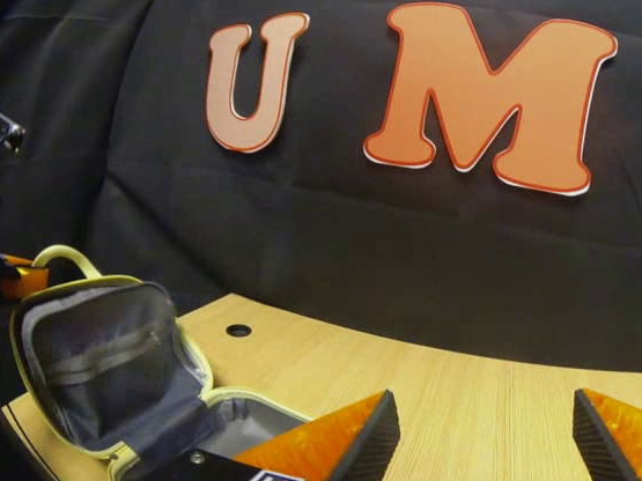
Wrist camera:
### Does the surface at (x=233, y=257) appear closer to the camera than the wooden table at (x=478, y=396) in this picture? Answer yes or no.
no

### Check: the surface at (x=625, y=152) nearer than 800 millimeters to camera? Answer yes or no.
yes

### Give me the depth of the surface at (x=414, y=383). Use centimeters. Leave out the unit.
55.0

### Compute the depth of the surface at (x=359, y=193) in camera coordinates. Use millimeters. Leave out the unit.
602

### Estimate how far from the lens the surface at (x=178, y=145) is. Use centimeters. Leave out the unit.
80.6

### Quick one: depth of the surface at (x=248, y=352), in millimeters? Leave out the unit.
642

